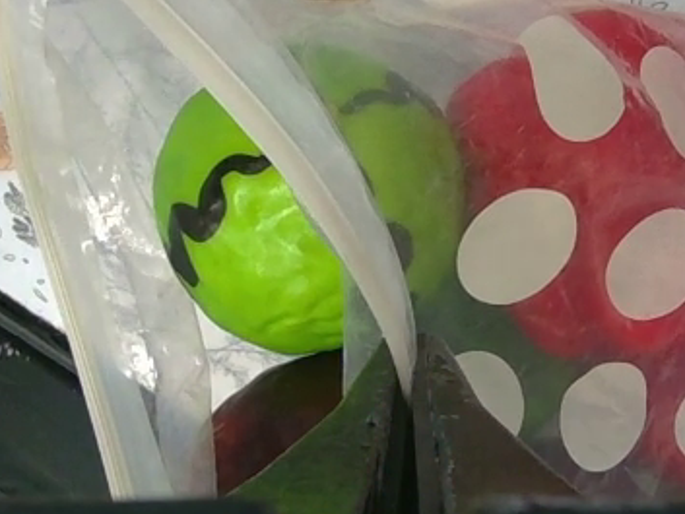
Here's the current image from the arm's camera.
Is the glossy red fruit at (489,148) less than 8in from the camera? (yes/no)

Yes

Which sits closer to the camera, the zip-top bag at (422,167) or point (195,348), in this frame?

The zip-top bag at (422,167) is in front.

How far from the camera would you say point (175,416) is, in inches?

Somewhere near 8.6in.

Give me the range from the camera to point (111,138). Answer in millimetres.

Point (111,138) sits about 220mm away.

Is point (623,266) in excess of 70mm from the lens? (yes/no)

Yes

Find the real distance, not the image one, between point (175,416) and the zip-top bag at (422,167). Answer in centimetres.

10.3cm or so.

